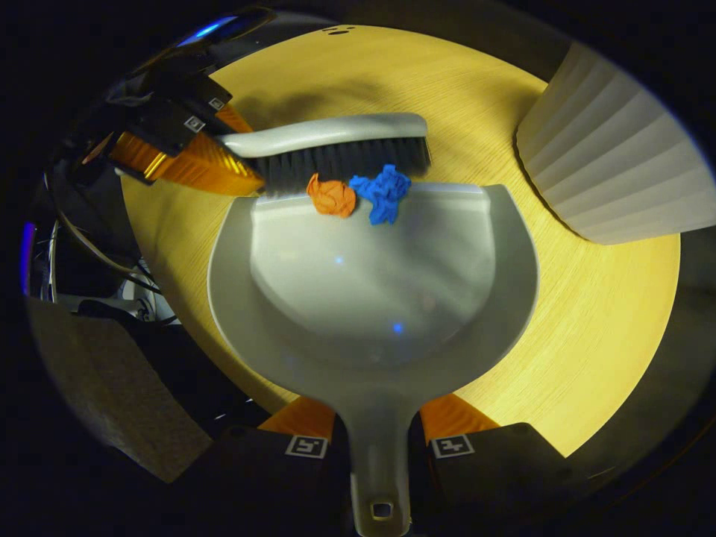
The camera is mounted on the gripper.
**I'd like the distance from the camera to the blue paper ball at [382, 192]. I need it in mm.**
154 mm

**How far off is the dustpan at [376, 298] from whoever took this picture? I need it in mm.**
163 mm

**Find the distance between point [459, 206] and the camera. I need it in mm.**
163 mm

